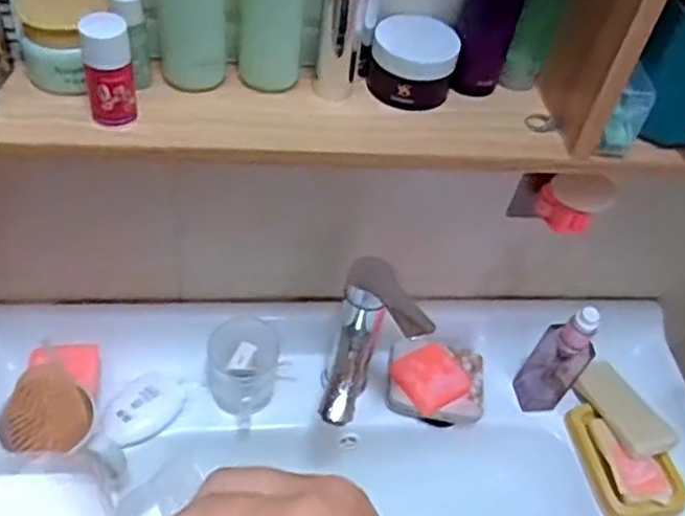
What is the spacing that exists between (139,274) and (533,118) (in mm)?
469

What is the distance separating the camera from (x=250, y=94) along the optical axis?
529 mm

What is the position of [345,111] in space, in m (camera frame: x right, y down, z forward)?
(0.002, -0.112, 0.540)

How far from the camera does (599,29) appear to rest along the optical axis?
0.476 m

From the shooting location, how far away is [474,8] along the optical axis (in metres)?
0.519

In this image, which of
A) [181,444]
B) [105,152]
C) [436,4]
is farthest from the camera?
[181,444]

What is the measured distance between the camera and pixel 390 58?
0.513 m

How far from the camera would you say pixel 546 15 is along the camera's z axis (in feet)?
1.718

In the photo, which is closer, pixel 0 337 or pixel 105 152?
pixel 105 152

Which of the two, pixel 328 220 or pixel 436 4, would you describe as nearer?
pixel 436 4

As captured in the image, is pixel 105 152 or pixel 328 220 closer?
pixel 105 152

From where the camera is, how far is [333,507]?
0.785 ft

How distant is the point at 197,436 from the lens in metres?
0.739

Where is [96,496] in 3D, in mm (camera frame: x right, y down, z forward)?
(-91, 88, 261)

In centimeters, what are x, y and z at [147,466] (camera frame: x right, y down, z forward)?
(-19.8, 21.2, 71.8)

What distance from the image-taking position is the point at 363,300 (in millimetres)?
659

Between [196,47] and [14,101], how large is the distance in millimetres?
132

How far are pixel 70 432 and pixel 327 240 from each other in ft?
1.092

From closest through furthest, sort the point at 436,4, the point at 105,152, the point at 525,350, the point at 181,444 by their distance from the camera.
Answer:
the point at 105,152
the point at 436,4
the point at 181,444
the point at 525,350

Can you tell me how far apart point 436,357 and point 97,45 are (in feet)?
1.566

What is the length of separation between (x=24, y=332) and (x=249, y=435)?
0.878 feet

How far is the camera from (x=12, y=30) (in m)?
0.496

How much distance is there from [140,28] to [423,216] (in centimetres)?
38.6
